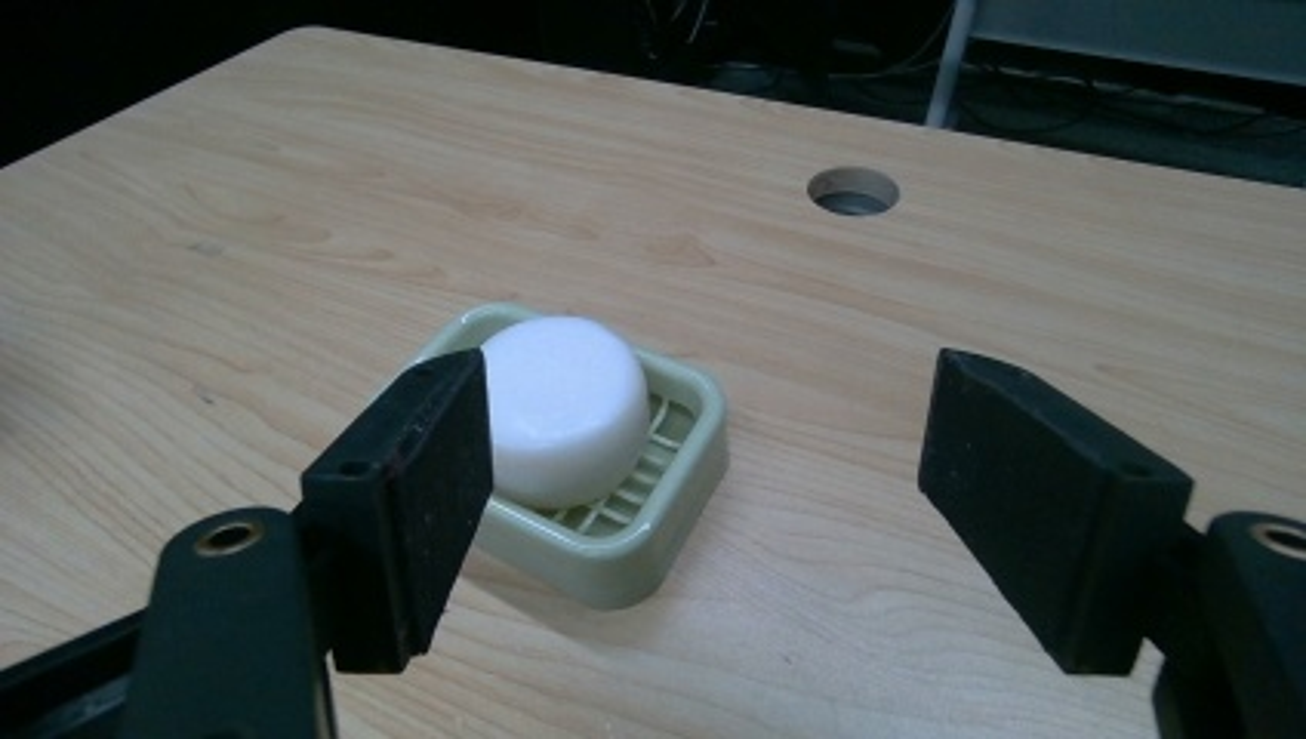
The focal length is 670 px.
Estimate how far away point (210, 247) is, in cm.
38.4
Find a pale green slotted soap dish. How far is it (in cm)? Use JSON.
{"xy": [596, 546], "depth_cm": 20.1}
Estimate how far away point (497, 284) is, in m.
0.340
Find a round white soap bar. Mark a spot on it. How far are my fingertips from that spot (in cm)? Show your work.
Where the fingertips would meet: pixel (704, 408), depth ≈ 11.2 cm
Round white soap bar: pixel (565, 377), depth ≈ 22.2 cm
Forward = object depth − fingertip depth = 22.2 − 11.2 = 11.0 cm
Right of the fingertips ≈ -3.7 cm
Down from the fingertips ≈ -0.4 cm
Total distance = √(forward² + right² + down²) = √(11.0² + (-3.7)² + (-0.4)²) = 11.6 cm
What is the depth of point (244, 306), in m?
0.344
